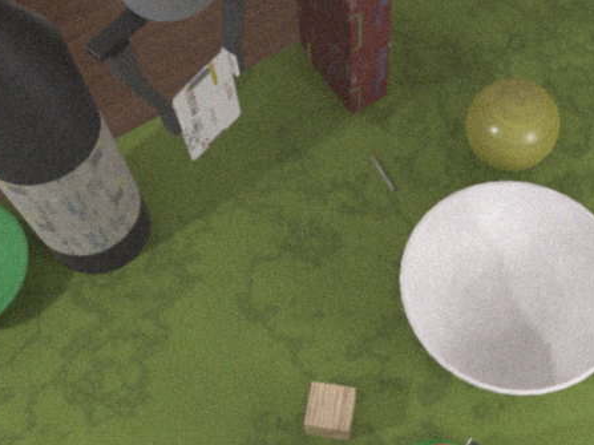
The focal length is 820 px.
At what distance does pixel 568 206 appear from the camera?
2.126 ft

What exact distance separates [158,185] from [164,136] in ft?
0.169

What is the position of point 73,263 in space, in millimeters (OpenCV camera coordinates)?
(-184, 34, 696)

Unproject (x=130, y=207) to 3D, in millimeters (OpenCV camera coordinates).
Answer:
(-132, -12, 671)

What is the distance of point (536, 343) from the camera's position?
2.142 ft

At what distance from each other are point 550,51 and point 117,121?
1.148 meters

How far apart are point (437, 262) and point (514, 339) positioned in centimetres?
8.8

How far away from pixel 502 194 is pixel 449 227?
51mm

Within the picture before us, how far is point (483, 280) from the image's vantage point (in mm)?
681

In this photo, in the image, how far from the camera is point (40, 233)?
65.6 centimetres

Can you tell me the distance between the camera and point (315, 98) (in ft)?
2.554

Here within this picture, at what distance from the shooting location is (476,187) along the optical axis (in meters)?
0.655

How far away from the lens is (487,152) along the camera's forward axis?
69.2 centimetres

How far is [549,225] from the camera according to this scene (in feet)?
2.193

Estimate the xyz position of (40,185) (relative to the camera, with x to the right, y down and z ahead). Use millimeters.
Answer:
(-174, -25, 575)

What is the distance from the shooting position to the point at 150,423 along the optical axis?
2.139 ft
